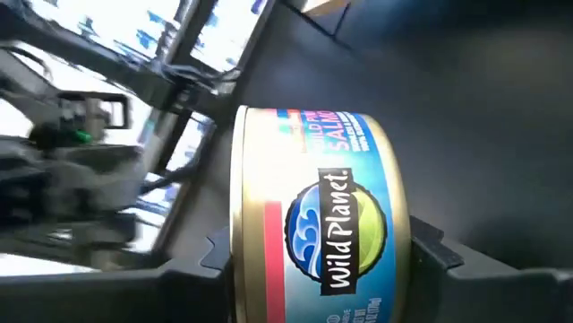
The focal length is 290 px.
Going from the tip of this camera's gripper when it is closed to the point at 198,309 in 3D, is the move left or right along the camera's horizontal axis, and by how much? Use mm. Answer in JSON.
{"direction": "left", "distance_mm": 25}

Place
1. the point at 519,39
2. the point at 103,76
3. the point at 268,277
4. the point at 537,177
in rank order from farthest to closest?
1. the point at 103,76
2. the point at 519,39
3. the point at 537,177
4. the point at 268,277

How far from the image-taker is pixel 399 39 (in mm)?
241

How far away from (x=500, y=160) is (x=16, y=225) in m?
0.334

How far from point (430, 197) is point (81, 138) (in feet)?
0.877

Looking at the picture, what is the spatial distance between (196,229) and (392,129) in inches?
15.15

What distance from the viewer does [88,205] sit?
0.733 feet

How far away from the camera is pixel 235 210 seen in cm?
7.0

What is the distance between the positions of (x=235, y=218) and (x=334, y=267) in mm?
26

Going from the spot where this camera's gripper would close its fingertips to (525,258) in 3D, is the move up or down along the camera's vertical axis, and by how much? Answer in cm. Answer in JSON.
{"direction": "down", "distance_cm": 2.2}

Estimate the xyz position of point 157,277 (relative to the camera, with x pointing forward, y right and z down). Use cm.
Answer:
(3.5, -1.6, 1.4)

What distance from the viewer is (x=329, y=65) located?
0.321 meters

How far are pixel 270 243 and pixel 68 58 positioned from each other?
53.7 centimetres

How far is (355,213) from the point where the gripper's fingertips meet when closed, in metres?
0.039

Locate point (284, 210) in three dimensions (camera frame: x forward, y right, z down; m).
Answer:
(0.070, -0.002, 0.011)

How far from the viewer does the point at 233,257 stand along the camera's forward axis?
66mm

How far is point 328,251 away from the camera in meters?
0.068

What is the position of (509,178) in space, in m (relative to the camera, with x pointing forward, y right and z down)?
(0.137, 0.104, 0.007)

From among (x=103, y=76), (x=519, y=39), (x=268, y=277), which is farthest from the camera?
(x=103, y=76)

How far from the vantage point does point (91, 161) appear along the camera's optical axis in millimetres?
230

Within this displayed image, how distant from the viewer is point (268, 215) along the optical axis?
2.72 inches

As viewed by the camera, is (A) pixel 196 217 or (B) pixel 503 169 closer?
(B) pixel 503 169

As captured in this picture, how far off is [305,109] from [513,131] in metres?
0.213

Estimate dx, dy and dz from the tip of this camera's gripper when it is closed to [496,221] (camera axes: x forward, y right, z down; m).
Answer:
(0.025, 0.085, 0.009)

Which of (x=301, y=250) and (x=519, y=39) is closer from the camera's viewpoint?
(x=301, y=250)

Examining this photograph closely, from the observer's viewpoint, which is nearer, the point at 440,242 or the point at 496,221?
the point at 440,242

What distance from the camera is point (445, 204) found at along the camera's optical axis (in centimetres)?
15.7
